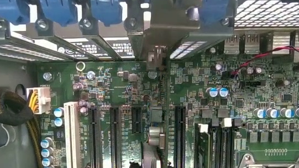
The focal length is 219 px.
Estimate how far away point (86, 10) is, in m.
0.09
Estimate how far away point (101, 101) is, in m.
0.21
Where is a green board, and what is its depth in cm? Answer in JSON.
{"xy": [130, 90], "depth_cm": 20.8}
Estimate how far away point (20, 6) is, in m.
0.09
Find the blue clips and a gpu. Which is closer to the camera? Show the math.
Blue clips: pixel (56, 3), depth ≈ 8.3 cm
Gpu: pixel (152, 163), depth ≈ 13.6 cm
Depths: 8.3 < 13.6
Closer: blue clips
